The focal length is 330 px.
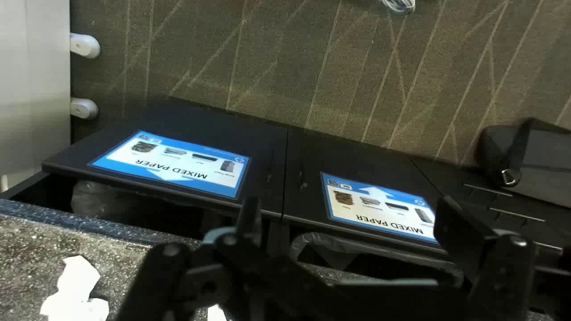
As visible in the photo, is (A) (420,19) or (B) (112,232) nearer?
(B) (112,232)

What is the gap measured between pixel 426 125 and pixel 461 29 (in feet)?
1.130

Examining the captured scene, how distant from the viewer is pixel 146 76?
3.961 ft

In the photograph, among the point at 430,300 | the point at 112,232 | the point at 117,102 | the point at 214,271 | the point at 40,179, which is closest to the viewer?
the point at 430,300

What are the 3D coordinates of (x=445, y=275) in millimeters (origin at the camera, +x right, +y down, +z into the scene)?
(325, 231, 670)

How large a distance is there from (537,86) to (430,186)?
60.9cm

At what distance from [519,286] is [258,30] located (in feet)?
3.815

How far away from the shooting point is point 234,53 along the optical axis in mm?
1162

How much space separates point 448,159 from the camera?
1288 millimetres

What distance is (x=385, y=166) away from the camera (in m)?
1.036

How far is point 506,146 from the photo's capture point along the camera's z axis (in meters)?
1.153

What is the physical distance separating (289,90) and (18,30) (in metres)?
0.830

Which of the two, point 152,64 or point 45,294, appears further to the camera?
point 152,64

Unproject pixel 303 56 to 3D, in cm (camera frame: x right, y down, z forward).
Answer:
(5.8, -37.5, 115.8)

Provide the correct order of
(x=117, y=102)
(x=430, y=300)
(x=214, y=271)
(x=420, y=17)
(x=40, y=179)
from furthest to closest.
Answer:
(x=117, y=102) → (x=420, y=17) → (x=40, y=179) → (x=214, y=271) → (x=430, y=300)

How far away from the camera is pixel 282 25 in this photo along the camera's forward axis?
1.120 meters

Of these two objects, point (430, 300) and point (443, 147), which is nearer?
point (430, 300)

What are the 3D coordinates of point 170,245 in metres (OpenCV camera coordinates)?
(-0.038, 0.027, 0.106)

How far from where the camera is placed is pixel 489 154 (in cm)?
118.7

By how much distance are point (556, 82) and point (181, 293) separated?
147.6 centimetres

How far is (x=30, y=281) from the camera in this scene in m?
0.481

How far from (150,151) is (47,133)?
0.669 metres

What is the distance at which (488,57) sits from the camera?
113.6 cm
